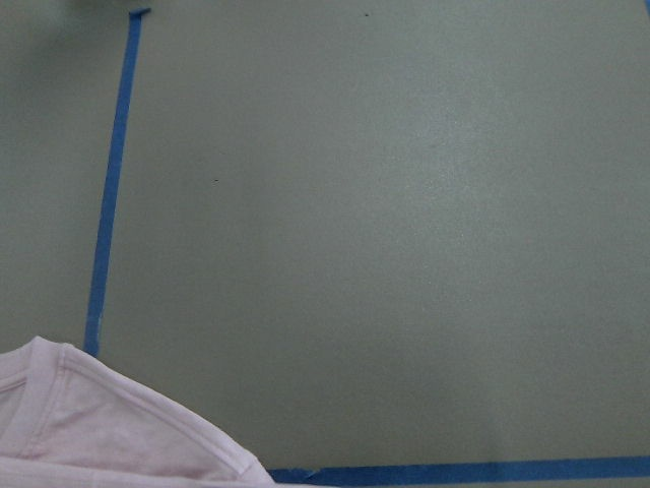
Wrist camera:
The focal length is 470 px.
Tell me the distance between the camera and pixel [418, 195]. Give it in mm.
About 312 mm.
How far does the camera sit from pixel [314, 301]? Give it in mm.
Roughly 291 mm from the viewpoint.
What is the distance between the camera and pixel [405, 25]? Give it in mm.
363 mm from the camera.
Pixel [174, 431] or pixel [265, 79], which one's closer?
Pixel [174, 431] is closer to the camera.
Tell me if pixel [403, 172] is nearer to the camera than 140 mm.
no
Tell me the distance from the viewpoint to pixel [575, 273]. Give it in mm.
286 mm.
